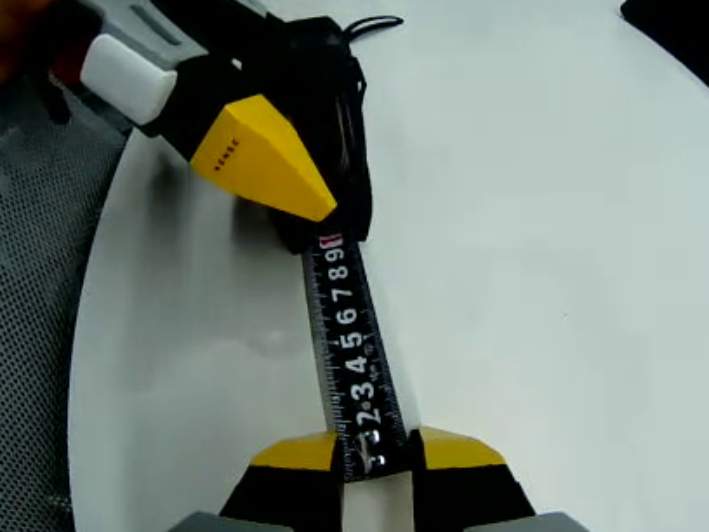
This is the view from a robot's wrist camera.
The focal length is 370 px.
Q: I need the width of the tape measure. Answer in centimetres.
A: Something like 2.3 cm.
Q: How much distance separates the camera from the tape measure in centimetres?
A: The tape measure sits about 12.1 cm away.
